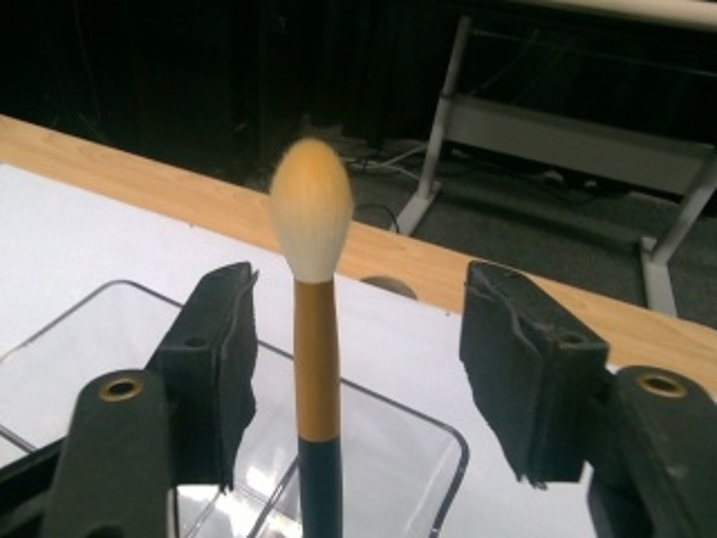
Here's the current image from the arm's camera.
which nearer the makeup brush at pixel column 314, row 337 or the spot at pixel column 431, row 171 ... the makeup brush at pixel column 314, row 337
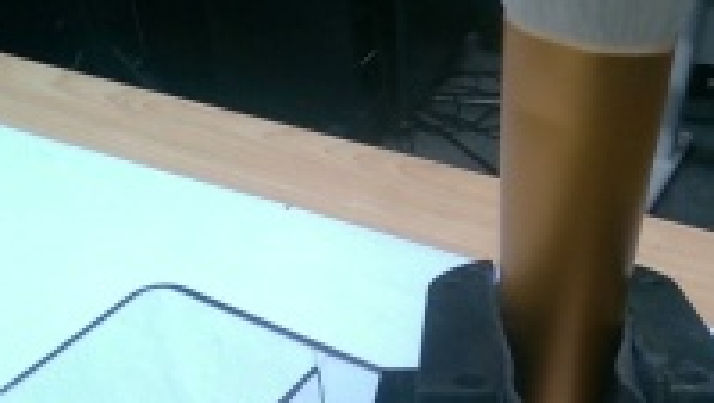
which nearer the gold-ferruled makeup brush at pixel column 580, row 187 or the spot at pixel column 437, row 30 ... the gold-ferruled makeup brush at pixel column 580, row 187
